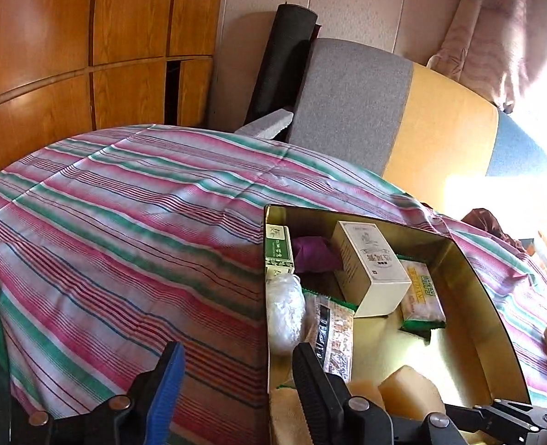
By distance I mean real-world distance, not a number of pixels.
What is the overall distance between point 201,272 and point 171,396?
20.9cm

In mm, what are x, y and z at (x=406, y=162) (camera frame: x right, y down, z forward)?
(489, -235, 945)

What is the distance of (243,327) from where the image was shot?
0.771 ft

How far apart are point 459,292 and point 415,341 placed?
0.395 feet

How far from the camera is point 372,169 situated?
987mm

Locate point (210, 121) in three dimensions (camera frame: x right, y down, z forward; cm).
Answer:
(-31.2, -54.1, 140.3)

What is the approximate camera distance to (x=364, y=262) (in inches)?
10.33

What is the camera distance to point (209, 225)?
0.347m

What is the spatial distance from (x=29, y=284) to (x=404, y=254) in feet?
1.525

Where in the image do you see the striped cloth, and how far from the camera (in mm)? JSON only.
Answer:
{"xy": [100, 228], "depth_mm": 303}

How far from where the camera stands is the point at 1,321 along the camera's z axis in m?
0.168

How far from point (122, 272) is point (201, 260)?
86 millimetres

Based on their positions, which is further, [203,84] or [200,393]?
[203,84]

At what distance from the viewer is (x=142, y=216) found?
33.6 centimetres

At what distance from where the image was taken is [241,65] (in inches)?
48.37

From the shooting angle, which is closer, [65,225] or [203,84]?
[65,225]

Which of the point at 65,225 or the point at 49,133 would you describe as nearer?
the point at 65,225

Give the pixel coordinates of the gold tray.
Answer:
[482, 292]

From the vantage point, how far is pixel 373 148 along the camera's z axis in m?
0.962
